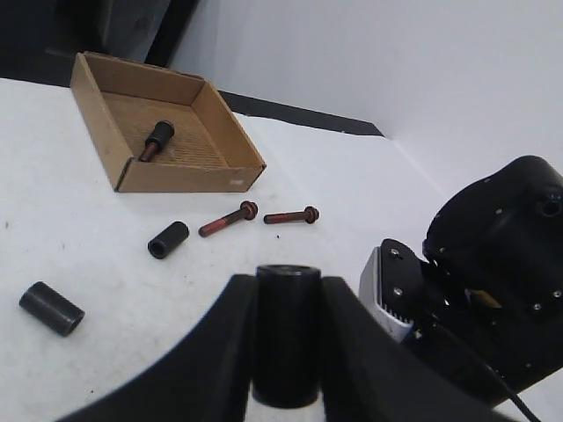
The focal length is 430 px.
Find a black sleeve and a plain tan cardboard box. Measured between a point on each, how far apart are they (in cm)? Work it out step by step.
Black sleeve: pixel (286, 352), depth ≈ 10.6 cm
Plain tan cardboard box: pixel (189, 178), depth ≈ 40.7 cm
Offset across the image ≈ 10.2 cm
Depth offset = 40.7 - 10.6 = 30.1 cm
Straight-line distance = √(offset across the image² + depth offset²) = √(10.2² + 30.1²) = 31.8 cm
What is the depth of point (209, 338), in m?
0.08
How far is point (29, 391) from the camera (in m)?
0.23
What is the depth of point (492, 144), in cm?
75.8
